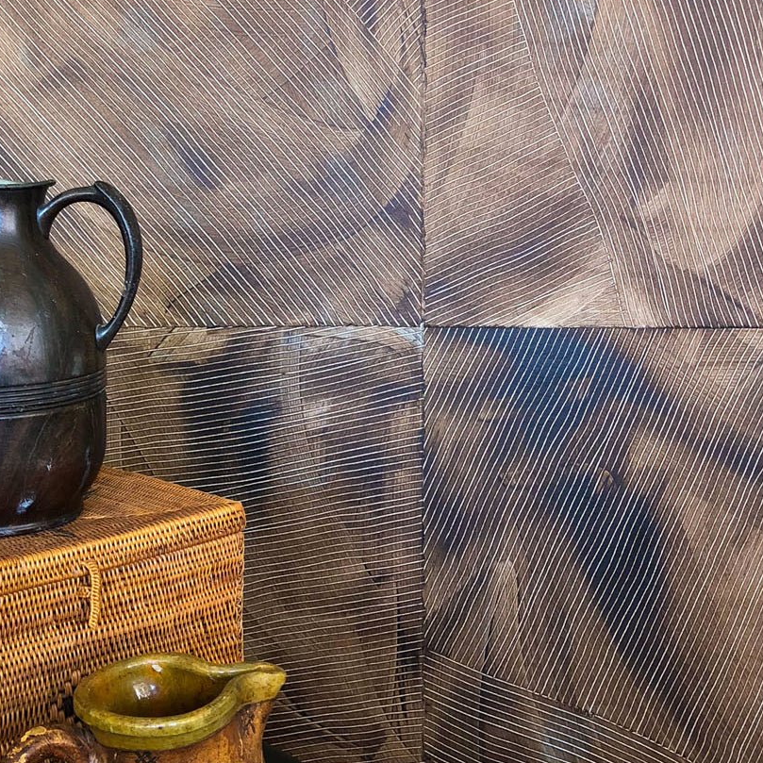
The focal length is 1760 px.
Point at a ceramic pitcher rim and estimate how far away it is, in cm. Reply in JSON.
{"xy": [176, 723], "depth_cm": 114.8}
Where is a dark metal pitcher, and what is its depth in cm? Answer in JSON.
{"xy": [2, 361], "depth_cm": 129.7}
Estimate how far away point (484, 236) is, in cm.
164.6
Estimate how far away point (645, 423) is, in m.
1.582
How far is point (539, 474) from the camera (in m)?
1.623
